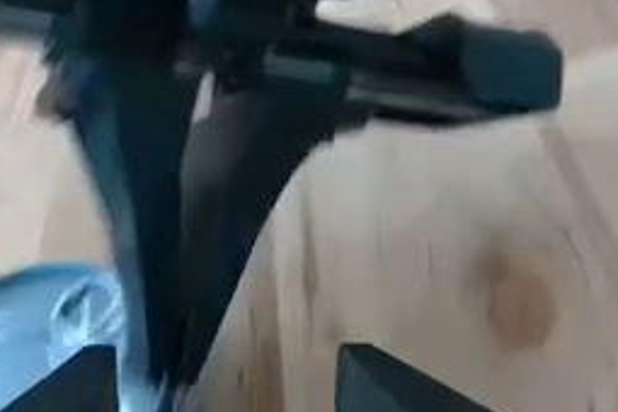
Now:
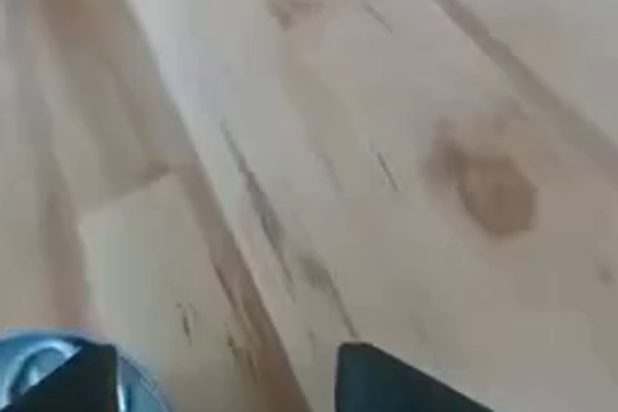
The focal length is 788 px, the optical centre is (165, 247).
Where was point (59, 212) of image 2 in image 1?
hidden
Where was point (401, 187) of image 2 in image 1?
[437, 279]
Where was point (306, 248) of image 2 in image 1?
[335, 309]
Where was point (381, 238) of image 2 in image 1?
[403, 320]
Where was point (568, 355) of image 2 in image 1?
out of view
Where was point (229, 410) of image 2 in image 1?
out of view
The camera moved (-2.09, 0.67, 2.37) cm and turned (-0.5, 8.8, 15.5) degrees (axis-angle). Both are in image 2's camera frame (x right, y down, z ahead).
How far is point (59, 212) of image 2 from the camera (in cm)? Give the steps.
Match in image 1: hidden, so can't triangulate
Estimated depth ~ 25.8 cm
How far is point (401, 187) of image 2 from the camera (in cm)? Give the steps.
Match in image 1: (437, 279)
Lens distortion: small
With the camera's turn undone = (437, 279) rotated by (0.5, -8.8, -15.5) degrees = (307, 216)
Shift in x = 307 - 401 = -94 px
Pixels from centre = 307 - 165 = 142 px
Depth = (focal length * move right - pixels from centre * move ahead) / shift = (788 * (-2.09) - 142 * 2.37) / (-94) = (-1646.92 - 336.54) / (-94) = -1983.46 / (-94) = 21.1 cm
